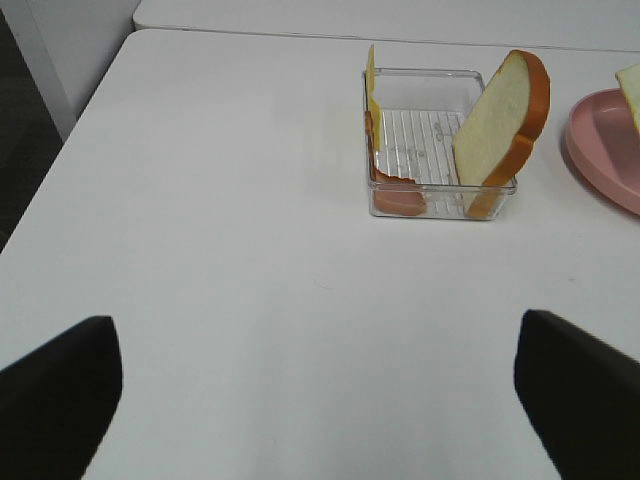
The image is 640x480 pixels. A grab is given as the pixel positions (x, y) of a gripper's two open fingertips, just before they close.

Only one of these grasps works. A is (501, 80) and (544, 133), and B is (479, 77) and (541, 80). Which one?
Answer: B

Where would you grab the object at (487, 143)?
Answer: [[479, 91], [566, 121]]

